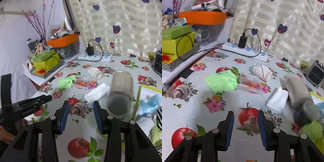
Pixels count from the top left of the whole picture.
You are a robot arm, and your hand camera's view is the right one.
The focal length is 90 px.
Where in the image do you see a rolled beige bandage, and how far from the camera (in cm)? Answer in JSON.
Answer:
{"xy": [262, 71], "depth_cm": 30.9}

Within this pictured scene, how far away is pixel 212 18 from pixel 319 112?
1.937 ft

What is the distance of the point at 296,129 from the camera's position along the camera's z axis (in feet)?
0.652

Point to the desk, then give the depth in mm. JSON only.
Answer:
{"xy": [221, 106], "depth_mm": 212}

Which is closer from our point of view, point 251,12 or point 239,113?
point 239,113

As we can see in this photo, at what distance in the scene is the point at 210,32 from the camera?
0.476m

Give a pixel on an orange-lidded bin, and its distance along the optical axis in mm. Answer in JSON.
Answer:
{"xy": [204, 18], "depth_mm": 348}

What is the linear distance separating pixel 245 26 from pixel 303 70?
518mm

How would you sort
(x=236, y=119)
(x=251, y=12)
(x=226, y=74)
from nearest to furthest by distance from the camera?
(x=236, y=119) → (x=226, y=74) → (x=251, y=12)

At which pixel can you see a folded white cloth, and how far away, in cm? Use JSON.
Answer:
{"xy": [277, 100], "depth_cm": 24.7}

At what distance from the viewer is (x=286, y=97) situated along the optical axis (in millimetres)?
265

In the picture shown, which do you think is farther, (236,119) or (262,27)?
(262,27)

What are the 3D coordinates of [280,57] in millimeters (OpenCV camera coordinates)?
(262, -170, 584)

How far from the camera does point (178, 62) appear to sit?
0.287 meters

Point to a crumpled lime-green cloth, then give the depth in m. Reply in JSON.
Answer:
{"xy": [221, 82], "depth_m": 0.259}

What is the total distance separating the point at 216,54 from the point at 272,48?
1.196 feet

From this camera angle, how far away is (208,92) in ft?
0.769

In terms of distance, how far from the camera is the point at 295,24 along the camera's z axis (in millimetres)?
393

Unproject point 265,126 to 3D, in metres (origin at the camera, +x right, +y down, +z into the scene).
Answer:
(0.023, 0.046, 0.081)

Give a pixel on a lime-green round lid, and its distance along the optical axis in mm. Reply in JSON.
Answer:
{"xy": [311, 129], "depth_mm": 144}

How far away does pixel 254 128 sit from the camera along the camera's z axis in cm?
18.5

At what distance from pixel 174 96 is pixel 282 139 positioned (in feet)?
0.852

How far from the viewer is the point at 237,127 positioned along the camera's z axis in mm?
179
